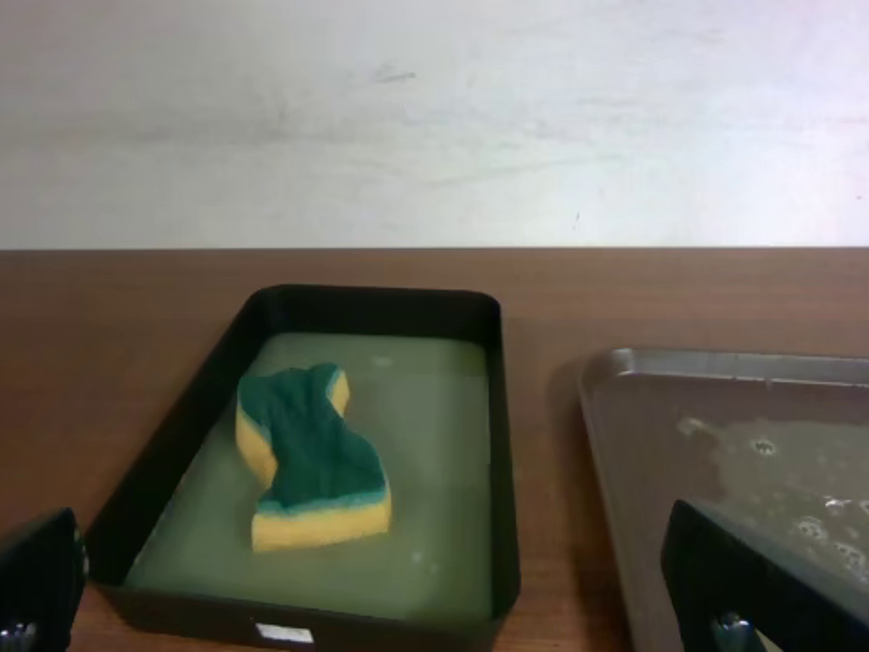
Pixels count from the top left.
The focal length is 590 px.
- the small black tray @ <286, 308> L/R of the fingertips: left
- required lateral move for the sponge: left
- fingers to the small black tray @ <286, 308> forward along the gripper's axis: 35.6 cm
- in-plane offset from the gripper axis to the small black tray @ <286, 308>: left by 7.3 cm, down by 12.1 cm
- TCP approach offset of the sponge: 16.8 cm
